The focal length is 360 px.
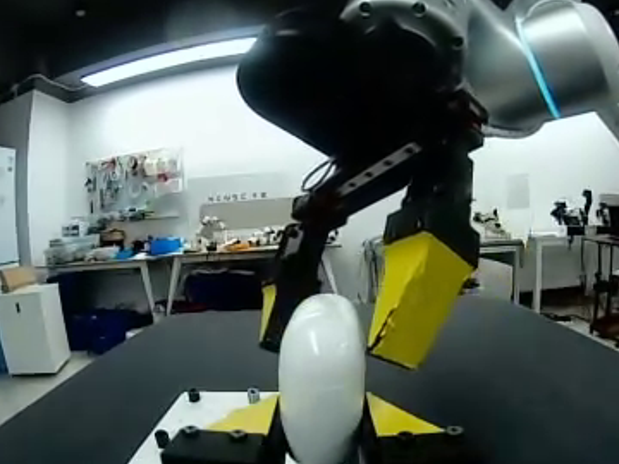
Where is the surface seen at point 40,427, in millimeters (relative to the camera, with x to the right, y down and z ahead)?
(-267, 181, 242)

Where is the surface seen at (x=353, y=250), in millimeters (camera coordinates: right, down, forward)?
(365, 149, 3010)

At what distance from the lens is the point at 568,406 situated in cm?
23.7

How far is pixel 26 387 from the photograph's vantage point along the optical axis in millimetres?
1748

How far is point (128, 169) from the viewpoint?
124.86 inches

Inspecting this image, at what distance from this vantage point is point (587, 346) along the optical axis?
1.153 ft

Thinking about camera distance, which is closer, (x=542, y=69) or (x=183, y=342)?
(x=542, y=69)

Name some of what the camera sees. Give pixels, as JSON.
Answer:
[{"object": "earbud case", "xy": [324, 353]}]

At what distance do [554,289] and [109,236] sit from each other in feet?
14.33

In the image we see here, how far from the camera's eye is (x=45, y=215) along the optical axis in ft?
9.61

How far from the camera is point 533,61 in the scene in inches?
8.65

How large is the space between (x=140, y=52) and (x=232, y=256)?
82.36 inches

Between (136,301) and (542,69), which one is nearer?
(542,69)

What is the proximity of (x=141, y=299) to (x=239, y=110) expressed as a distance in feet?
6.32

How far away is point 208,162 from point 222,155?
140 mm

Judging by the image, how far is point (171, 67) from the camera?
3.10 m

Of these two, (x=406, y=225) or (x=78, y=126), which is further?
(x=78, y=126)

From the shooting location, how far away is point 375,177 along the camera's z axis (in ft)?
0.60
